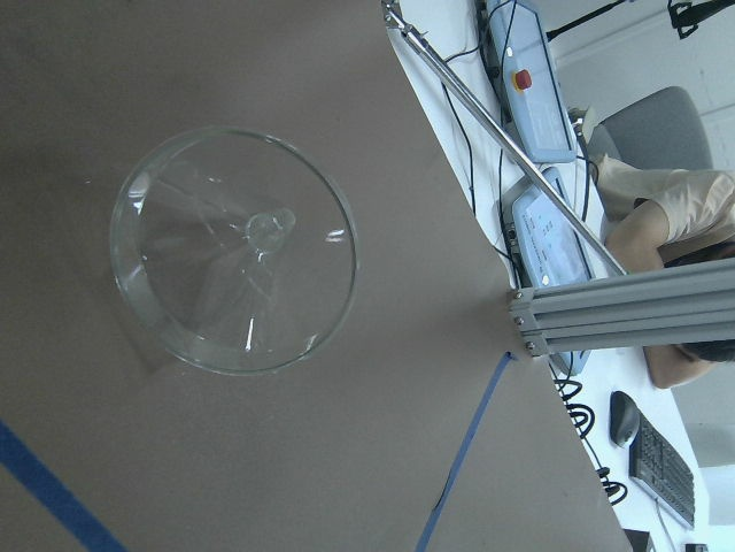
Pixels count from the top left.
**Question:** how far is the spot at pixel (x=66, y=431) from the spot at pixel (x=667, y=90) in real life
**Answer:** Approximately 1.908 m

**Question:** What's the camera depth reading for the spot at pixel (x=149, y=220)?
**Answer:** Approximately 0.270 m

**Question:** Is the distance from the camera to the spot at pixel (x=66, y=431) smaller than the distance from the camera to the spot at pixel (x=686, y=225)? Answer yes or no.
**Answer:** Yes

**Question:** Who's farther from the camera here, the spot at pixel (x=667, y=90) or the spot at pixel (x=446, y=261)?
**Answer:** The spot at pixel (x=667, y=90)

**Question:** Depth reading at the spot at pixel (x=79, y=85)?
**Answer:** Approximately 0.255 m

